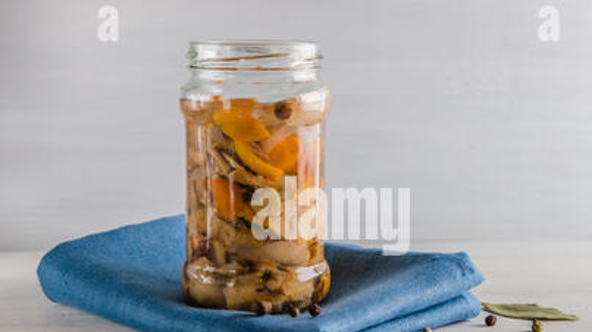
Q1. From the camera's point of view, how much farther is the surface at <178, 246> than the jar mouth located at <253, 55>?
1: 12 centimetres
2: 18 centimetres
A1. 1

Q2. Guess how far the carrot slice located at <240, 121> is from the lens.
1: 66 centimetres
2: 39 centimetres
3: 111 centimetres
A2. 1

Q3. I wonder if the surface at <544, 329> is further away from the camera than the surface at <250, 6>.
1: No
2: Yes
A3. 1

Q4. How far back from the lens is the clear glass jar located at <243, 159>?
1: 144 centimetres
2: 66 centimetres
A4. 2

